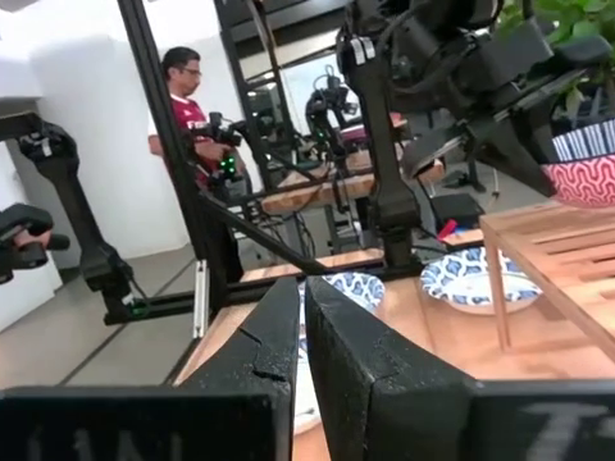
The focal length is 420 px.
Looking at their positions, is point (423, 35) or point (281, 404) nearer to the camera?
point (281, 404)

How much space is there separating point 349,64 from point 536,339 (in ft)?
1.51

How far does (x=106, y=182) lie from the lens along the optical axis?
403.8 centimetres

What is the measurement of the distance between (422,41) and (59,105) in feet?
14.58

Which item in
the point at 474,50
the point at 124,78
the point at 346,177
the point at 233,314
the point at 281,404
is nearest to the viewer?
the point at 281,404

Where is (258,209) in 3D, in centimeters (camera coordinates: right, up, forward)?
(-25.4, 10.7, 211.4)

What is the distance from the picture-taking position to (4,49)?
3.68 metres

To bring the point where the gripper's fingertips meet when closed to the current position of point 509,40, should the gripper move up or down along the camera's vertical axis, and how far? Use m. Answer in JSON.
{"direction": "up", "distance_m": 0.172}

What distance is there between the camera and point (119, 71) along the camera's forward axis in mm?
3745

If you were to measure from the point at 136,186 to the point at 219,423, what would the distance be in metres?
4.38

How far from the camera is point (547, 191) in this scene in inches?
14.53

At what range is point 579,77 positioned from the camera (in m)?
0.37

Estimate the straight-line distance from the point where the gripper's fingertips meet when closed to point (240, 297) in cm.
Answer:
75.4

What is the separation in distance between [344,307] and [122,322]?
91.9 centimetres

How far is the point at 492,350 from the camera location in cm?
51.9

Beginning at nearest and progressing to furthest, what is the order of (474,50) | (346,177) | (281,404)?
(281,404) < (474,50) < (346,177)

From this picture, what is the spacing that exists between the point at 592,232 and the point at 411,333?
0.951 feet

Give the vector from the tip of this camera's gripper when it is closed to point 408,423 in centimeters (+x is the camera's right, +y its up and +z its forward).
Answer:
(1.1, -0.3, -6.2)

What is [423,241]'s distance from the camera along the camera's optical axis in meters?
0.82

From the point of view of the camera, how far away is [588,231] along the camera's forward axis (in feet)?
1.18

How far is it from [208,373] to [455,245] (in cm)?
79.5

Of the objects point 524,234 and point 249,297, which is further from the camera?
point 249,297

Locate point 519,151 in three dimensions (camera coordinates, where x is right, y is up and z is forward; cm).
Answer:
(17.6, 6.6, 36.4)

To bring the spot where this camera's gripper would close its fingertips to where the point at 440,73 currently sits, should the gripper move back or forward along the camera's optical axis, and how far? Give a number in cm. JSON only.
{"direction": "forward", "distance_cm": 26.9}

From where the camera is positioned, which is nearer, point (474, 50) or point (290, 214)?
point (474, 50)

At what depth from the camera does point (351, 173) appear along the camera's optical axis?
1999 mm

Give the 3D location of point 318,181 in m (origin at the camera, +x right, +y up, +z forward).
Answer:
(0.048, 0.241, 2.061)
